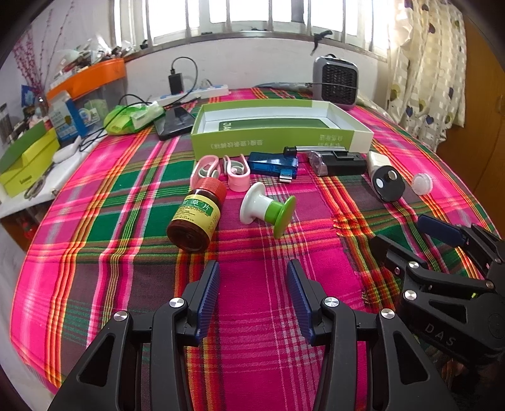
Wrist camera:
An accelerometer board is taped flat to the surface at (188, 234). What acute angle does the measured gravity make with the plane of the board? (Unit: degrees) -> about 4°
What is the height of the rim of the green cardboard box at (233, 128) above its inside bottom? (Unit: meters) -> about 0.033 m
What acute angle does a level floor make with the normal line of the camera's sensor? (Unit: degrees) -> about 44°
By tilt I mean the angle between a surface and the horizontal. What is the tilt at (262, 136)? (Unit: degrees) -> about 89°
